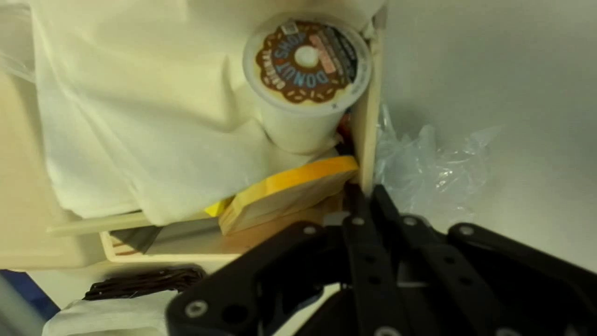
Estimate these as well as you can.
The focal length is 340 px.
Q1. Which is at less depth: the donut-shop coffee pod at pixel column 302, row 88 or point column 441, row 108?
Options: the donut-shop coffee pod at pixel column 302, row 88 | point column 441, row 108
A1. the donut-shop coffee pod at pixel column 302, row 88

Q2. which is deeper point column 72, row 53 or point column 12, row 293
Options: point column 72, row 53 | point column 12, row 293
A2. point column 12, row 293

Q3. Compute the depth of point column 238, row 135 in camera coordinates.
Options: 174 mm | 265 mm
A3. 174 mm

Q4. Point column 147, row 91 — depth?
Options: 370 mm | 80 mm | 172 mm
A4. 172 mm

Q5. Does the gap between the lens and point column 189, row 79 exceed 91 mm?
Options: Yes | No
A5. Yes

